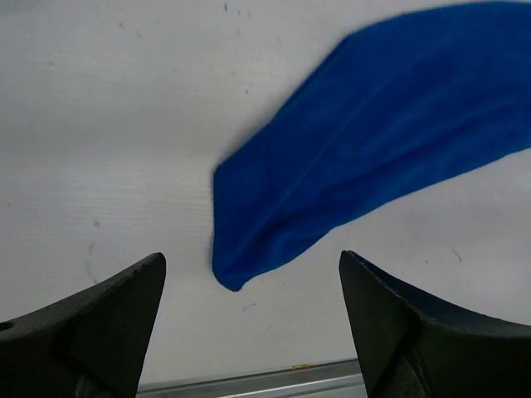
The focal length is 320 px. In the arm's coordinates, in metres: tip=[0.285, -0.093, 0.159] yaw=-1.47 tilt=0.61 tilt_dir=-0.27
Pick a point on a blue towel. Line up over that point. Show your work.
Blue towel: pixel (419, 99)
Going straight down, the gripper lands at: (218, 187)
Offset right in the picture ≈ 0.191 m
Offset up in the picture ≈ 0.075 m
Picture right, in the arm's axes = (cos(yaw), sin(yaw)) = (cos(-1.47), sin(-1.47)) = (0.101, -0.995)
Picture up, in the arm's axes = (-sin(yaw), cos(yaw)) = (0.995, 0.101)
Move = offset right × picture right + offset up × picture up = 0.191 × (0.101, -0.995) + 0.075 × (0.995, 0.101) = (0.094, -0.182) m
Goal = tip + move = (0.285, -0.093) + (0.094, -0.182) = (0.379, -0.275) m
Length of the move = √(0.094² + (-0.182)²) = 0.205 m
Lined up already (within 0.02 m)? 0.205 ≥ 0.02, so no
